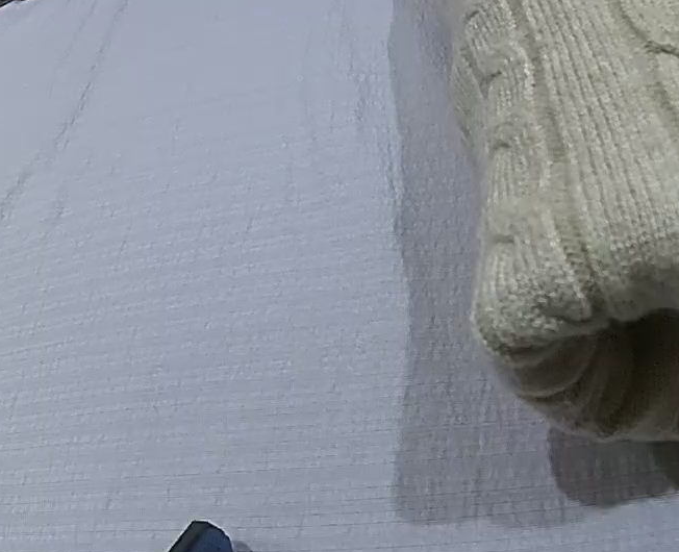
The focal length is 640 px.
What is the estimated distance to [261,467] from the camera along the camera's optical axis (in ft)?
0.42

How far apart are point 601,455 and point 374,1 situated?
0.18 meters

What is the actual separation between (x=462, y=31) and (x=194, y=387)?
3.69 inches

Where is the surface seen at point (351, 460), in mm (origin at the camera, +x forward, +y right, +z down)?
(124, 2, 36)

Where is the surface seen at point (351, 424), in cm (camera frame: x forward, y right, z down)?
(12.9, 0.2, 3.0)

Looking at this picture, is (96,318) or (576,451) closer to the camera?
(576,451)

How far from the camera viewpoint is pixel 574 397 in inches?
3.29

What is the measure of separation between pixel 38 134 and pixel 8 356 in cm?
10.0

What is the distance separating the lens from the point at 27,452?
0.14m

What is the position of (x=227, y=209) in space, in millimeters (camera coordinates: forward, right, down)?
(175, -31, -18)

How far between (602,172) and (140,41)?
8.93 inches

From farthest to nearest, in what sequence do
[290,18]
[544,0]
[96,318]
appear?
[290,18] > [96,318] > [544,0]

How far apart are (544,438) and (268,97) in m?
0.14

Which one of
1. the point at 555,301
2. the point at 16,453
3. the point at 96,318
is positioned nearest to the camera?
the point at 555,301

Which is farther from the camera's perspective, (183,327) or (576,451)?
(183,327)

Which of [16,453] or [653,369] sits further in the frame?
[16,453]

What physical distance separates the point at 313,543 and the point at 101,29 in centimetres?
24.7

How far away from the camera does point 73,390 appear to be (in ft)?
0.49

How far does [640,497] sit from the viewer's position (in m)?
0.11

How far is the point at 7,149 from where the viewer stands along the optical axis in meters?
0.22

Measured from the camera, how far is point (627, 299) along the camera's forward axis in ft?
0.24

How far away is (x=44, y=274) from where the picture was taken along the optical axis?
177 millimetres

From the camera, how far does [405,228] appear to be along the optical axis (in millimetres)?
155
